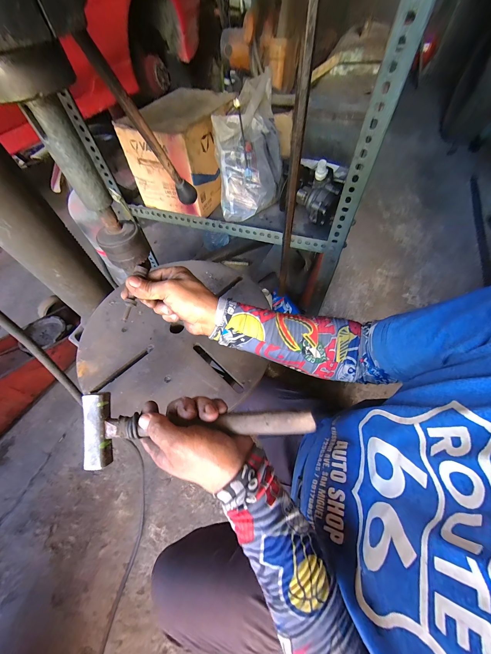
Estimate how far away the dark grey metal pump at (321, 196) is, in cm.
55.1
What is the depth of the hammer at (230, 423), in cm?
25.3
